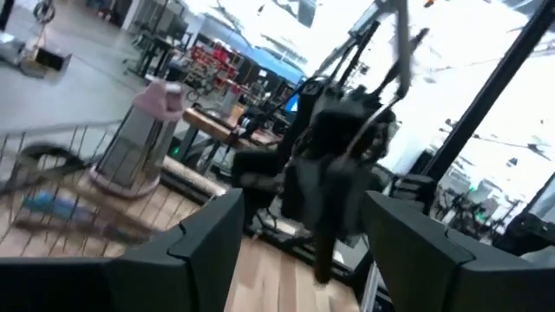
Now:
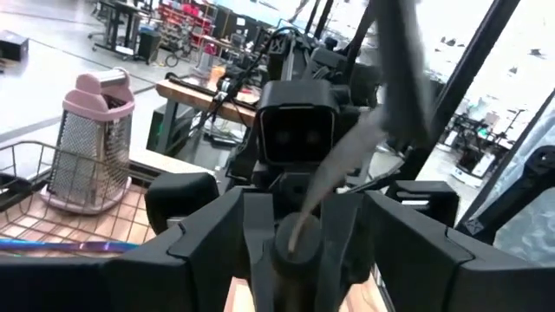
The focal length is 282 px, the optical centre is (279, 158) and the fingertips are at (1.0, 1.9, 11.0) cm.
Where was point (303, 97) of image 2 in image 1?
[347, 111]
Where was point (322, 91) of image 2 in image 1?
[361, 109]
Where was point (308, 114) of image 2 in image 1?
[348, 122]
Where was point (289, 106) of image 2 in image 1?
[338, 115]
